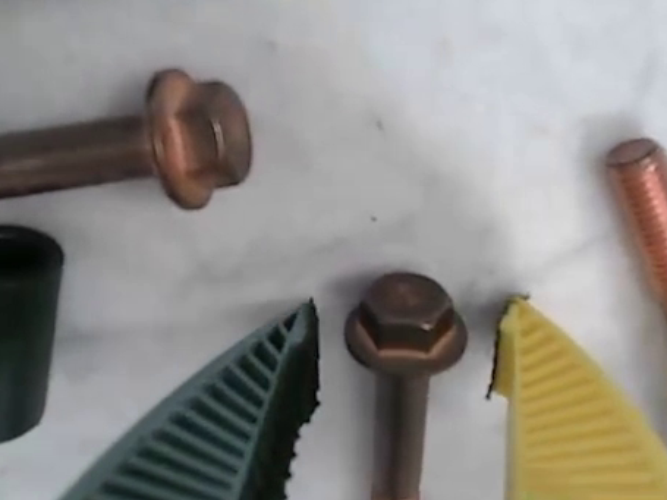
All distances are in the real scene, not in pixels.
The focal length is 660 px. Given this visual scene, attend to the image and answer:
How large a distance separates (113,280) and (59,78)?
3.8 cm

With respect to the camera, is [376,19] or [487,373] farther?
[487,373]

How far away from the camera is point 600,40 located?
0.341 feet

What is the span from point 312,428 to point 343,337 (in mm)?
23

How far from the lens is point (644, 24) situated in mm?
103

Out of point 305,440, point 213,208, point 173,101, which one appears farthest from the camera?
point 305,440

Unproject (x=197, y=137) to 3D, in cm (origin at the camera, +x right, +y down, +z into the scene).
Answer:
(-2.0, -1.7, 10.0)

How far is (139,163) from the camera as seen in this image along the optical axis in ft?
0.339

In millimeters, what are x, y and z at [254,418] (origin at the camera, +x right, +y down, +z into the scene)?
(-11, 25, 99)

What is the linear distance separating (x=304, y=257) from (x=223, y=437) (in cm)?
3.9

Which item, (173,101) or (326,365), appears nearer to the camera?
(173,101)

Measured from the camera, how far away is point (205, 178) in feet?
0.339

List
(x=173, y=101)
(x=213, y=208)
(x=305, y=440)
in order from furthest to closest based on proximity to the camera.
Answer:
(x=305, y=440), (x=213, y=208), (x=173, y=101)

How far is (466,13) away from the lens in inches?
4.06

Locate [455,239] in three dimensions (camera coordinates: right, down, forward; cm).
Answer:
(2.2, -0.2, 12.0)

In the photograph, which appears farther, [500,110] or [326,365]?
[326,365]

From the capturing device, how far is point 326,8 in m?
0.104

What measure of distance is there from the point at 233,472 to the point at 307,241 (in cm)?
4.5

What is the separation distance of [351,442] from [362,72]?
0.076 metres

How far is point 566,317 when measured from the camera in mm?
126

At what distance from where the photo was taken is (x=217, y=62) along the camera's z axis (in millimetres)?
108

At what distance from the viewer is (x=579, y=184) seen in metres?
0.114

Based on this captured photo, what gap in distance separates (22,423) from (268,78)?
76 mm
